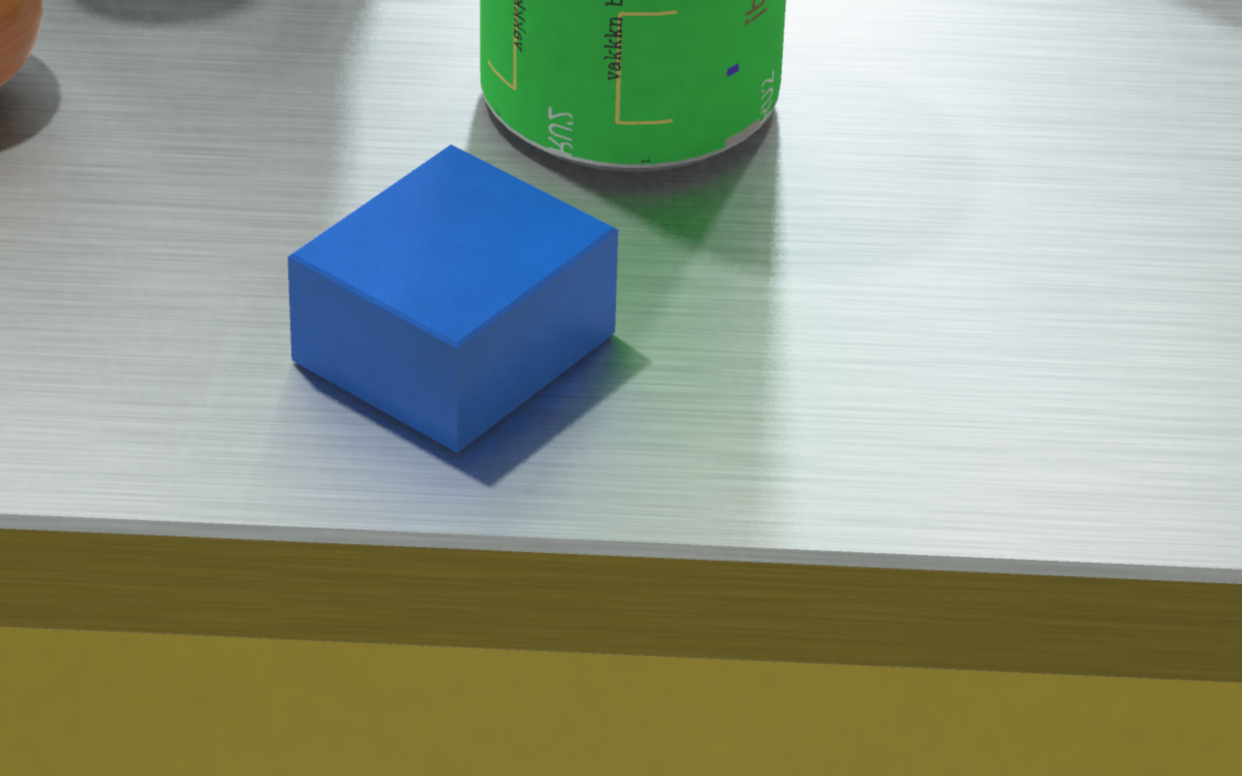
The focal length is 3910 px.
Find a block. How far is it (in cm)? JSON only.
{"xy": [453, 296], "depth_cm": 75.9}
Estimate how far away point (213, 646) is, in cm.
192.1
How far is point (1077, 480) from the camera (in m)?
0.76
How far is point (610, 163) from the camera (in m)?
0.83
